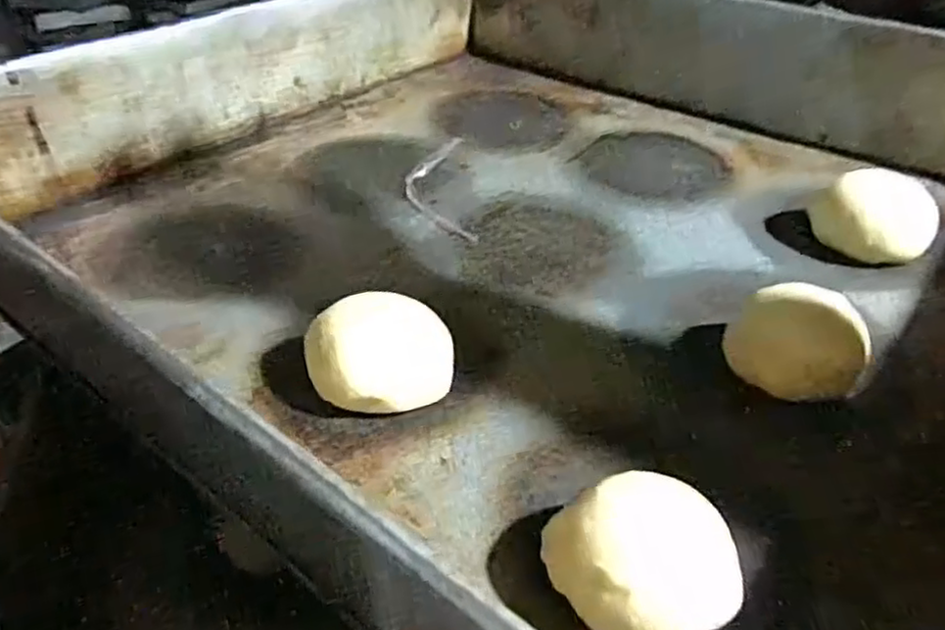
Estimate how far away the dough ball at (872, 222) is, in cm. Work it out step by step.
Edge pixels: (807, 216), (940, 216)
Actual span ≈ 6.2 cm
Span in the image = 940 - 807 = 133 px
Focal length ≈ 690 px
Distance from the camera = focal length · actual span / span in the image = 690 · 6.2 / 133 = 32.2 cm
